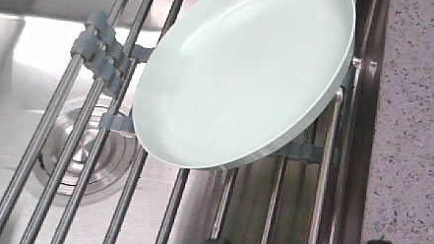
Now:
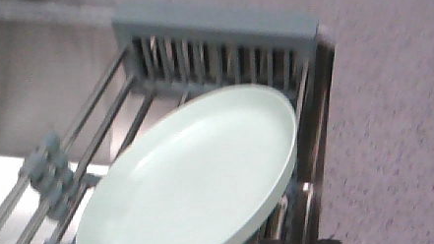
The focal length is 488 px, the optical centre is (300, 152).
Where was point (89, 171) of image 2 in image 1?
[137, 43]
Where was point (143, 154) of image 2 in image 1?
[192, 31]
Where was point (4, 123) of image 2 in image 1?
out of view
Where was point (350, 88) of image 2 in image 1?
out of view
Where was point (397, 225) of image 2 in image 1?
out of view
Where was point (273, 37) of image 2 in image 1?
out of view
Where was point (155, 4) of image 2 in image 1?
out of view
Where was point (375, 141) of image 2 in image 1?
out of view
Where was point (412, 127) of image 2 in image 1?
out of view
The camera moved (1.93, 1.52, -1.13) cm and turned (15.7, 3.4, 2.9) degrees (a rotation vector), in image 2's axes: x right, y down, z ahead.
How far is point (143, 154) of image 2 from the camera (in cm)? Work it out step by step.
Same point in image 1: (192, 31)
Lens distortion: small
Without the rotation = (192, 31) rotated by (-15.7, -3.4, -2.9) degrees = (162, 173)
Disparity in x = 162 - 143 = 19 px
Pixels from centre = 162 - 300 = -138 px
Depth = (focal length · move right - pixels from centre · move ahead) / disparity = (488 · 1.93 - (-138) · (-1.13)) / 19 = (941.84 - 155.94) / 19 = 785.9 / 19 = 41.4 cm
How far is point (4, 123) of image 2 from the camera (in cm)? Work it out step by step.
Same point in image 1: out of view, so can't triangulate
Depth ≈ 59.7 cm
